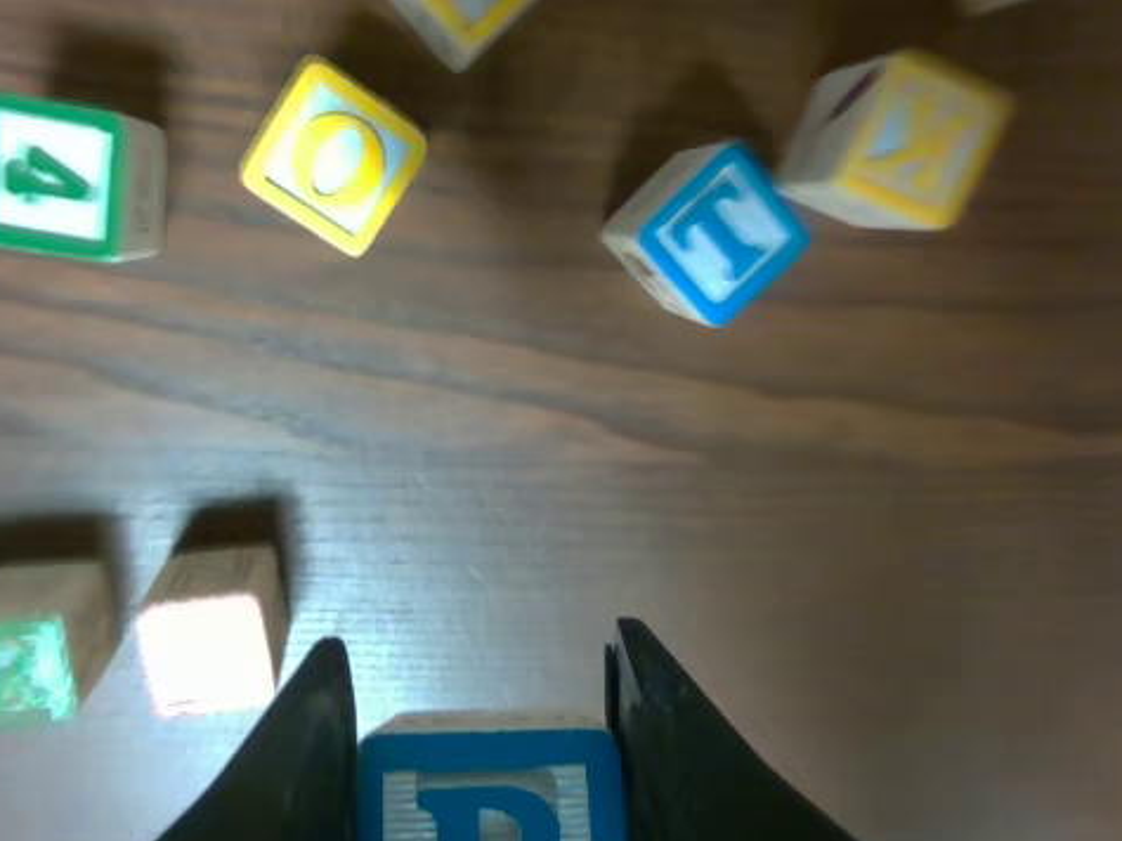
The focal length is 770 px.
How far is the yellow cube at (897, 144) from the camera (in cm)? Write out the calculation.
Physical size ≈ 4.1 cm
Edges: (811, 104), (976, 180)
Size in pixels = √((976 − 811)² + (180 − 104)²) = 182 px
Distance from the camera = focal length × physical size ÷ size in pixels = 770 × 4.1 ÷ 182 = 17.3 cm
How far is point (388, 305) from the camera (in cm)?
19.8
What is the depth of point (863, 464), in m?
0.223
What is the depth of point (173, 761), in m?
0.227
